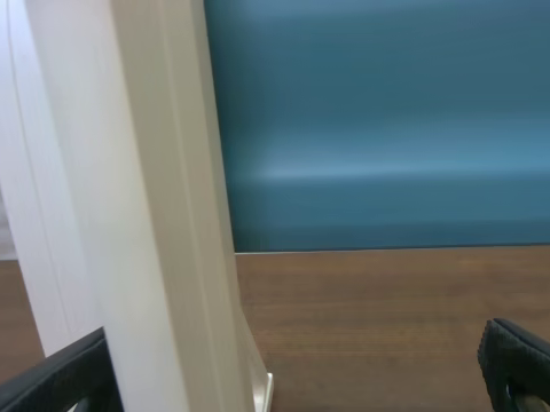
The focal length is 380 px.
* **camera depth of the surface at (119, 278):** 7.2 cm.
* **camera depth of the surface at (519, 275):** 36.7 cm.
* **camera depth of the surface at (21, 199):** 10.7 cm.
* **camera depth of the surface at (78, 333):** 11.3 cm.
